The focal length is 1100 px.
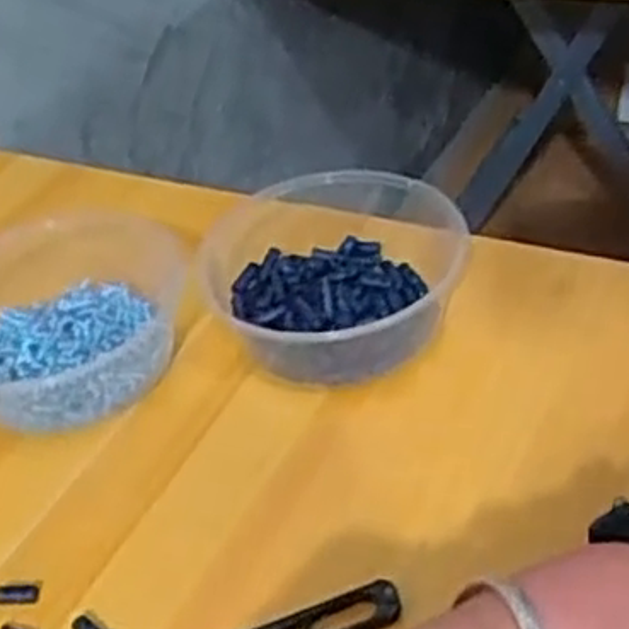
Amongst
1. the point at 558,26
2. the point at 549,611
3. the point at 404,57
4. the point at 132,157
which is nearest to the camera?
the point at 549,611

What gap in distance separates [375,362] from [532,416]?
8.1 cm

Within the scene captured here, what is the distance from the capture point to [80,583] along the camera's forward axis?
0.492 m

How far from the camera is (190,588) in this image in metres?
0.479

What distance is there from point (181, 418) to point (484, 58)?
89.8 cm

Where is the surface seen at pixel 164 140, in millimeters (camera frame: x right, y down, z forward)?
(-135, -156, 982)

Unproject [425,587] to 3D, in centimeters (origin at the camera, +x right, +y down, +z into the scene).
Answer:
(4.7, 11.4, 46.9)

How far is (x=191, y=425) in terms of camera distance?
55.6 cm

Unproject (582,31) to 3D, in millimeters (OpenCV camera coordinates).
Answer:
(264, -278, 1052)

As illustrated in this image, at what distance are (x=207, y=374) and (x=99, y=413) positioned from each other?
0.188 feet

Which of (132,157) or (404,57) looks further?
(404,57)

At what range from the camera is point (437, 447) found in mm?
519

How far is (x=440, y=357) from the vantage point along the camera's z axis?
561mm

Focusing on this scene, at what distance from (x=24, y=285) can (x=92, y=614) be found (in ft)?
0.705

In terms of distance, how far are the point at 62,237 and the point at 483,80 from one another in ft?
2.904

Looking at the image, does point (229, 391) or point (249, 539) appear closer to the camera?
point (249, 539)

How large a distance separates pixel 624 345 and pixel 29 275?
1.071ft

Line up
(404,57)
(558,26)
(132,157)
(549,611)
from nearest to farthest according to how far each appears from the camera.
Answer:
(549,611) < (132,157) < (558,26) < (404,57)

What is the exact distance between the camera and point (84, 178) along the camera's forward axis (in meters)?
0.743

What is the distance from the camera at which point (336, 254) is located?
608 millimetres

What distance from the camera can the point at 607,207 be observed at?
1337 millimetres

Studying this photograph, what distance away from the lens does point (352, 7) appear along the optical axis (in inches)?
45.47

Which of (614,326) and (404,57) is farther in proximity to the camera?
(404,57)
